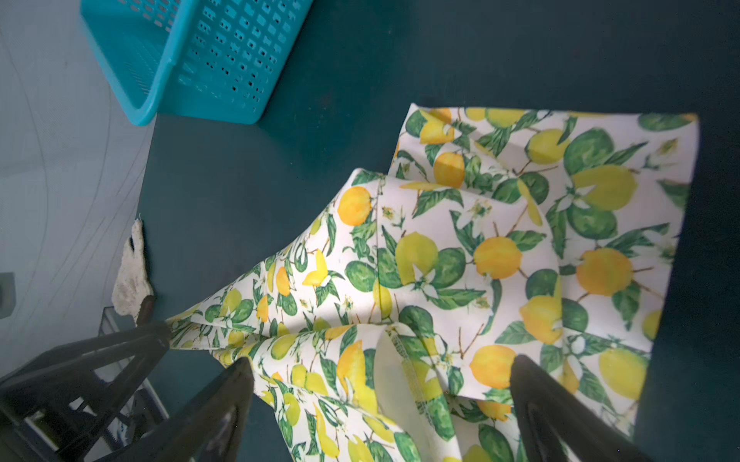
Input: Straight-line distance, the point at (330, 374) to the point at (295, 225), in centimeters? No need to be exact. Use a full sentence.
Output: The distance separating the point at (330, 374) and the point at (295, 225) is roughly 15 cm.
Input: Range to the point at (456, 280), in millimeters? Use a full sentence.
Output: In camera coordinates, the point at (456, 280) has a depth of 142 mm.
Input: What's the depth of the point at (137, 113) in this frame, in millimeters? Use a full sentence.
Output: Measured from the camera, the point at (137, 113) is 218 mm away.
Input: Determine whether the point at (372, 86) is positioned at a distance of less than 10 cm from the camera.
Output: No.
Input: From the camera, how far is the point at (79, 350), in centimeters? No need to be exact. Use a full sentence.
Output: The distance from the camera to the point at (79, 350) is 18 cm.
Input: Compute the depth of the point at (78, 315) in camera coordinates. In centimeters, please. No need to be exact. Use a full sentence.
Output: From where the picture was taken, the point at (78, 315) is about 49 cm away.
